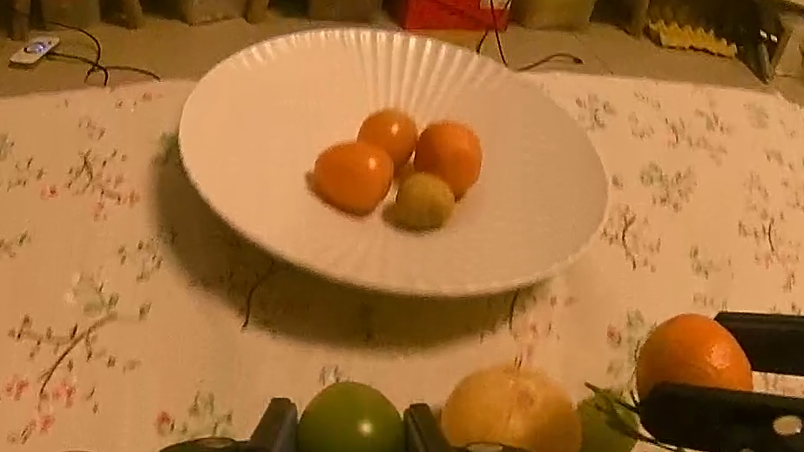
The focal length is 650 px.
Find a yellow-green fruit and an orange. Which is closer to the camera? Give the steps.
Yellow-green fruit: pixel (422, 201), depth ≈ 30.2 cm
Orange: pixel (692, 360), depth ≈ 15.9 cm
Compare the depths: 15.9 < 30.2
Closer: orange
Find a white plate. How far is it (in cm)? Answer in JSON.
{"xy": [543, 212], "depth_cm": 30.6}
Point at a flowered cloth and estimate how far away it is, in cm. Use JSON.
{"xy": [3, 273], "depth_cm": 26.5}
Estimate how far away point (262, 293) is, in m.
0.280
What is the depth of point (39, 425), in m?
0.219
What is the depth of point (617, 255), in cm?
32.3
